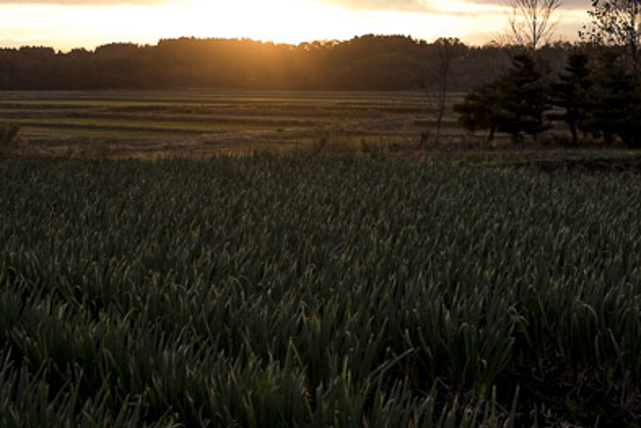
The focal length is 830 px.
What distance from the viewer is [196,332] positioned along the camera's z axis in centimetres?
527

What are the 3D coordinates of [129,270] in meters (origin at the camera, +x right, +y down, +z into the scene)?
(-1.48, 0.44, 6.33)

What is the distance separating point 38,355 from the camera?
196 inches

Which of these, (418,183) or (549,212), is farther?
(418,183)

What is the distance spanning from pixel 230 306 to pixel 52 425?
1.95 metres

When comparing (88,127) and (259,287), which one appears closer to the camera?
(259,287)

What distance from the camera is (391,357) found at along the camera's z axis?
18.1 feet

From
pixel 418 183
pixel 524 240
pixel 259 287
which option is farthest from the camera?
pixel 418 183

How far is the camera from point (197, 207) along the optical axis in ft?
35.1

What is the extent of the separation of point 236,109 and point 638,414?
63.7 m

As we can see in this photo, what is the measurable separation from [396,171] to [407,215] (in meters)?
5.68

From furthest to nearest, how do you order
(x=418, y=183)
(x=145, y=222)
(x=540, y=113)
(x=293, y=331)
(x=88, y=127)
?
(x=88, y=127)
(x=540, y=113)
(x=418, y=183)
(x=145, y=222)
(x=293, y=331)

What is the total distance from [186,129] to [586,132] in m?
22.5

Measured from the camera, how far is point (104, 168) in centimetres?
1631

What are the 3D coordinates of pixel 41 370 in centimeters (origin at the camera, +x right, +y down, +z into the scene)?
(-167, 94, 487)

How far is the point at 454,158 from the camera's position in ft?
74.7

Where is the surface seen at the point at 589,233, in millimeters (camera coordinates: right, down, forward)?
(2928, 211, 9226)

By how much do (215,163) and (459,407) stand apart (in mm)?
12813

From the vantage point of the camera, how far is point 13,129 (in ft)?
87.4

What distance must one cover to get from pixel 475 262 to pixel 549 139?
28.8 m

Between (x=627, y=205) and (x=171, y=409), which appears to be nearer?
(x=171, y=409)

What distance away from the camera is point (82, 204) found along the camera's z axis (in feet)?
36.2

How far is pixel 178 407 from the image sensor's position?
14.1 ft
